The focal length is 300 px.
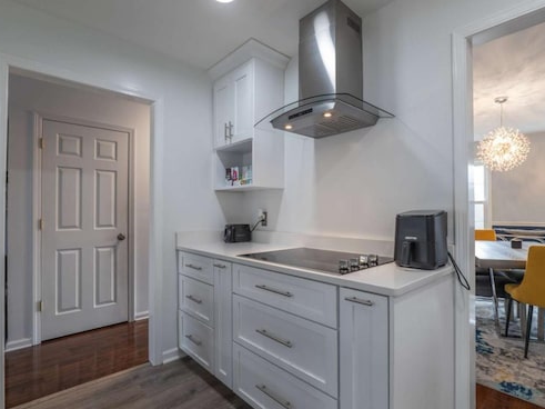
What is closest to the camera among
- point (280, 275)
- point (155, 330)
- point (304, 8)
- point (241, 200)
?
point (280, 275)

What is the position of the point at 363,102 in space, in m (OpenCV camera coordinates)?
(0.51, -0.56, 1.58)

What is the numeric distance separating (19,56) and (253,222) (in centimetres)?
186

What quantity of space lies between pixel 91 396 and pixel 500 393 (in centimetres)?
258

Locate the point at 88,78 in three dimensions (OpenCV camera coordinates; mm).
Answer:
(-1201, -838, 2112)

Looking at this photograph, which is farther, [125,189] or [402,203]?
[125,189]

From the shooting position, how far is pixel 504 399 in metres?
1.70

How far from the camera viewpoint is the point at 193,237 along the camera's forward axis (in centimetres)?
256

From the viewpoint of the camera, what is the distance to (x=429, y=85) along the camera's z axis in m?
1.49

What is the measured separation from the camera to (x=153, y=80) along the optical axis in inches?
94.1

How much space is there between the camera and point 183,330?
2394 mm

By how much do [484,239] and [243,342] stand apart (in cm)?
358

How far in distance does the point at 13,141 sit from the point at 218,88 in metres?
1.75

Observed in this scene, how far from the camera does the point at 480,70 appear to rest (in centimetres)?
246

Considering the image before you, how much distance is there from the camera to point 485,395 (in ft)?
5.75

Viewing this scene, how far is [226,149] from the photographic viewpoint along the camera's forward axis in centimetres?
264

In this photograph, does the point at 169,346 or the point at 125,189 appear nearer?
the point at 169,346

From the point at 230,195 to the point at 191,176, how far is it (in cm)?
41

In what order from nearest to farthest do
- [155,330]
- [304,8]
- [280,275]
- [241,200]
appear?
1. [280,275]
2. [304,8]
3. [155,330]
4. [241,200]

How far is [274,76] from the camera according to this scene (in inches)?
92.5

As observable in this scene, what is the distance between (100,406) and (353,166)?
2.11 m

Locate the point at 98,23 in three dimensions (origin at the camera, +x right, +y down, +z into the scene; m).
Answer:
(-1.12, -1.19, 2.08)

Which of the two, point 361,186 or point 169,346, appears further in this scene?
point 169,346
